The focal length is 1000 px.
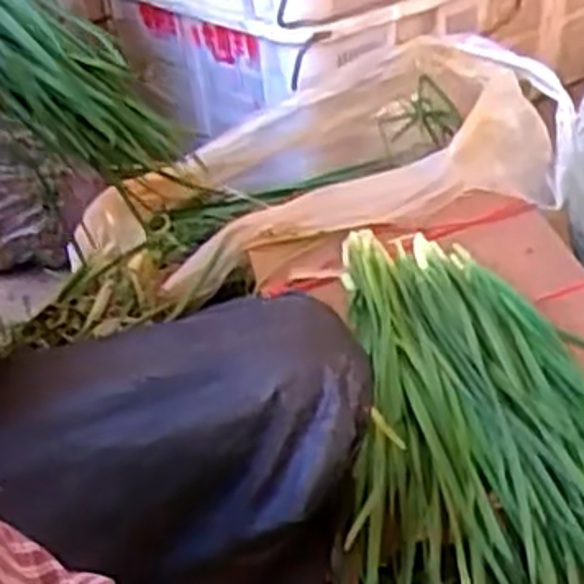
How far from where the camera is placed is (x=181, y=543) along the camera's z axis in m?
0.643

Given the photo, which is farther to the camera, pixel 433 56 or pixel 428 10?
pixel 428 10

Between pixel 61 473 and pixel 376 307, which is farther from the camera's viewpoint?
pixel 376 307

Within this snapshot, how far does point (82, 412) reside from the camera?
2.012 ft

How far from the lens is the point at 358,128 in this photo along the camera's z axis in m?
1.413

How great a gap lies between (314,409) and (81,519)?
0.166 m

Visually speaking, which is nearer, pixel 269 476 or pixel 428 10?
pixel 269 476

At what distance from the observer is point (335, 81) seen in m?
1.310

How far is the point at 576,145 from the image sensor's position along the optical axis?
1128 mm

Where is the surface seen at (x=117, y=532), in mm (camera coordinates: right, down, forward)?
(-113, 156, 636)

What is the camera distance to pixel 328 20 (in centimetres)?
138.6

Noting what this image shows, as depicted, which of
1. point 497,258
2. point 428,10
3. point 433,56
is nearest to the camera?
point 497,258

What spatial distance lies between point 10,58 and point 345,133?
0.682 metres

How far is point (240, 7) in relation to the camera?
4.756 ft

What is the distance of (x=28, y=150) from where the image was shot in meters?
1.417

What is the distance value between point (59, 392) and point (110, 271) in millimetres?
550

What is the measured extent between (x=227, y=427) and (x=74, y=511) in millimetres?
113

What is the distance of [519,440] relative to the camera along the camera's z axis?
77.8cm

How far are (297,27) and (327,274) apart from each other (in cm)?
52.0

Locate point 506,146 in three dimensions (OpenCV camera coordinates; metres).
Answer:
(0.238, -0.162, 1.142)

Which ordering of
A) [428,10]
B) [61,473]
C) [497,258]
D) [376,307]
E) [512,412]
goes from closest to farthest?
[61,473] < [512,412] < [376,307] < [497,258] < [428,10]

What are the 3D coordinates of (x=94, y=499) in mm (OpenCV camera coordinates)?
(-126, 132, 624)

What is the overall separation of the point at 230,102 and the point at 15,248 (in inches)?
15.76
